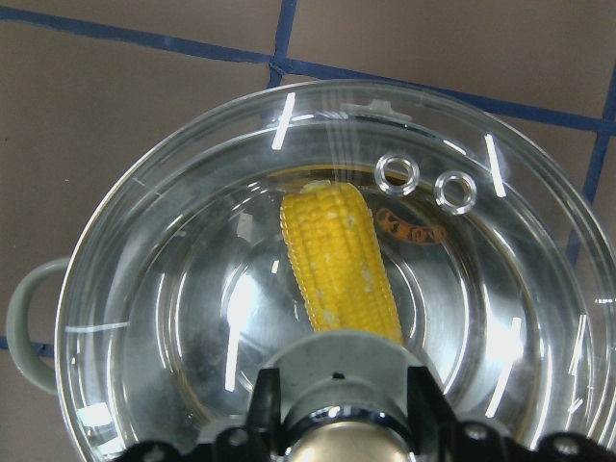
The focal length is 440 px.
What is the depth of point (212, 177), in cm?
20.7
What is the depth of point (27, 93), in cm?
31.6
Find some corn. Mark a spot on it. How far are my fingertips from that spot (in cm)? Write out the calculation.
Where the fingertips would meet: pixel (344, 395), depth ≈ 16.0 cm
Corn: pixel (325, 220), depth ≈ 23.0 cm
Ahead = object depth - fingertip depth = 23.0 - 16.0 = 7.0 cm
Right of the fingertips ≈ -0.5 cm
Down from the fingertips ≈ -6.4 cm
Distance = √(ahead² + right² + down²) = √(7.0² + (-0.5)² + (-6.4)²) = 9.5 cm
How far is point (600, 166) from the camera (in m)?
0.33
